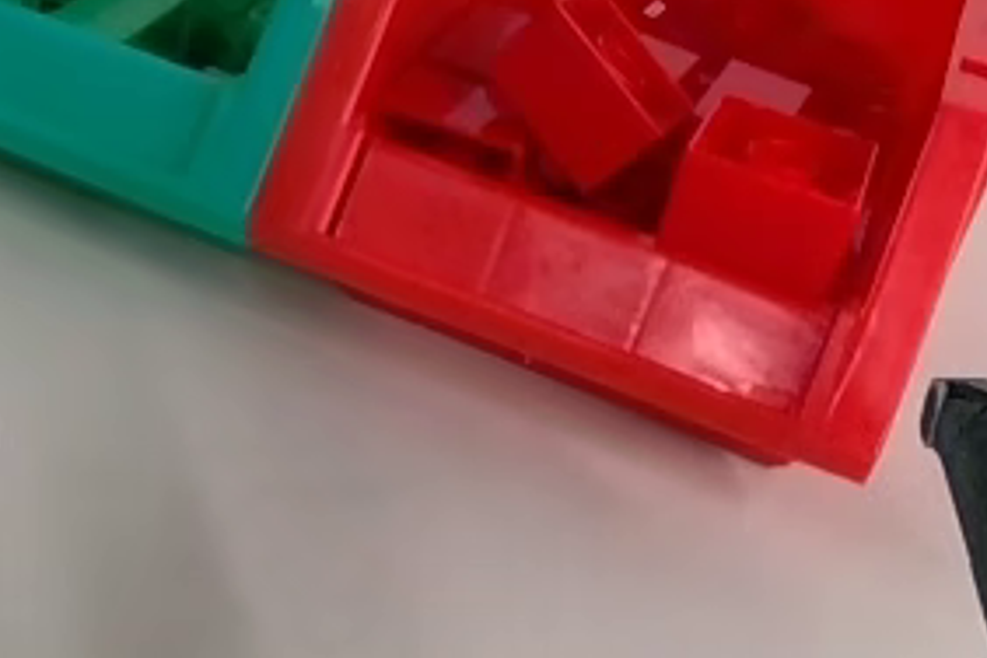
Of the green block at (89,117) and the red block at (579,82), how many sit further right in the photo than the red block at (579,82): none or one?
none
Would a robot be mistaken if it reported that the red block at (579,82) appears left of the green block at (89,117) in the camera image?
yes
